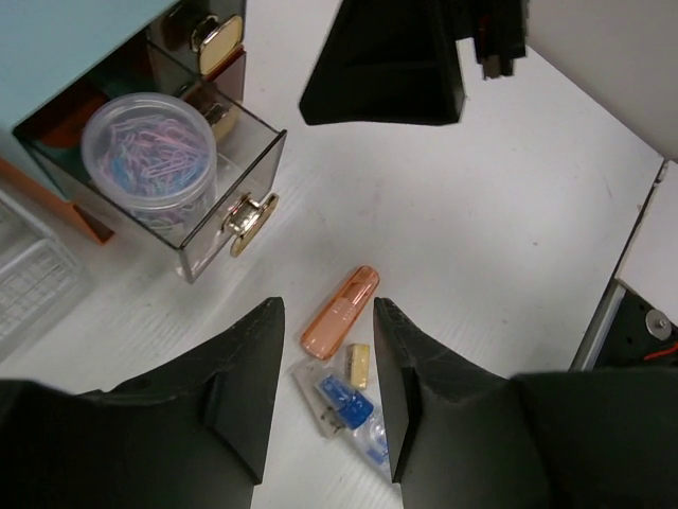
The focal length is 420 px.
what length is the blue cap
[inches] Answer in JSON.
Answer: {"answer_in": 1.6}
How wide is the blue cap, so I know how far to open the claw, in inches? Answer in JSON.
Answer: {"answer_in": 0.7}
